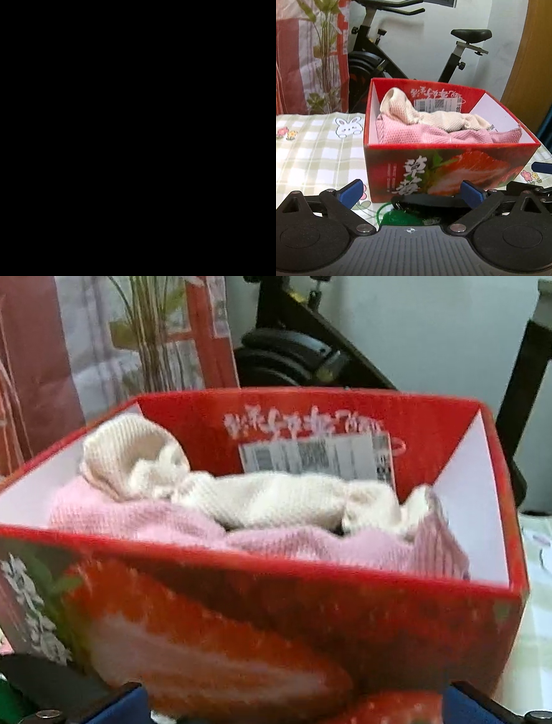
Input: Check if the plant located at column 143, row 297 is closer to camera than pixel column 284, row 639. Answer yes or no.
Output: no
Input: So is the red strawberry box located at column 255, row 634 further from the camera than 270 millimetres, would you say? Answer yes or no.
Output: no
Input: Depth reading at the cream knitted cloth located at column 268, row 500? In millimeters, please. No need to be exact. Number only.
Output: 322
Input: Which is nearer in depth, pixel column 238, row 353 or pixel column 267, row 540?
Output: pixel column 267, row 540
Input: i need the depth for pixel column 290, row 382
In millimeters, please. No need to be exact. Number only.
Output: 1083
